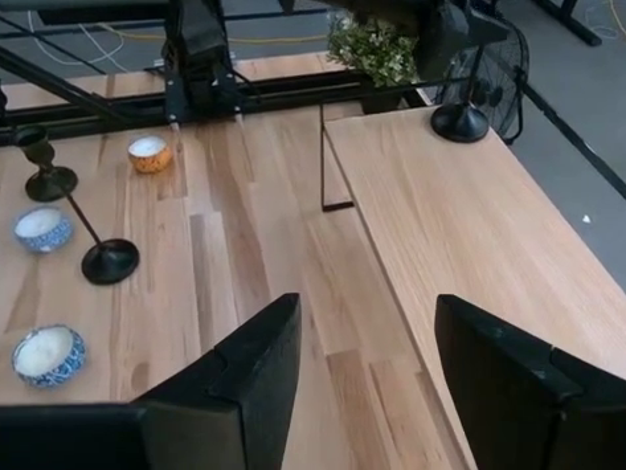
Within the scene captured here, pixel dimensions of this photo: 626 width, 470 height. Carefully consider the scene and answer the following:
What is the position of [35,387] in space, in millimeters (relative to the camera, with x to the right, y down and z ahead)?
(-291, 160, 461)

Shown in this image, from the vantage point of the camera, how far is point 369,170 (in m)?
0.462

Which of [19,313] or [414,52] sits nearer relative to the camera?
[414,52]

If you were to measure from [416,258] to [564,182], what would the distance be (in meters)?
1.856

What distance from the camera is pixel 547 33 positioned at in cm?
279.8

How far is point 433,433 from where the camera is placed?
0.427 m

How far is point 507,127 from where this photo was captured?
1.941 metres

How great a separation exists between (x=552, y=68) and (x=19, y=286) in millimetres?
2901

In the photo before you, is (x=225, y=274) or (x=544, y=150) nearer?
(x=225, y=274)

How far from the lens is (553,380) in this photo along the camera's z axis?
61 millimetres

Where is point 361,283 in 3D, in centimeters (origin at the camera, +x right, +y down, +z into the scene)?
(6.3, 6.2, 54.3)

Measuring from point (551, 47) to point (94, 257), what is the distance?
3072mm

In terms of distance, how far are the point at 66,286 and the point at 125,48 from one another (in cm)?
246.8

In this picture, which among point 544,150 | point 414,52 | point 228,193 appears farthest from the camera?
point 544,150

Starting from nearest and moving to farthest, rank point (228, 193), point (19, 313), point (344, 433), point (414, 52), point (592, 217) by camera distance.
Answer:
1. point (414, 52)
2. point (344, 433)
3. point (19, 313)
4. point (228, 193)
5. point (592, 217)

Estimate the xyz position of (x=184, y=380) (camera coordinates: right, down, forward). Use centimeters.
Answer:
(-1.9, 2.1, 6.3)

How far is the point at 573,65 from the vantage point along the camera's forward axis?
2544 millimetres

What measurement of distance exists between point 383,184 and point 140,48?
258.9 cm

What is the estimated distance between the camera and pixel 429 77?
35.6cm

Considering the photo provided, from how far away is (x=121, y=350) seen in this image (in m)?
0.487

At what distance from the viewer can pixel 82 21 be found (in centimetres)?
95.4

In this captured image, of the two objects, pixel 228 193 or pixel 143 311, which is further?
pixel 228 193

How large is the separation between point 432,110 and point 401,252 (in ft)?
0.761
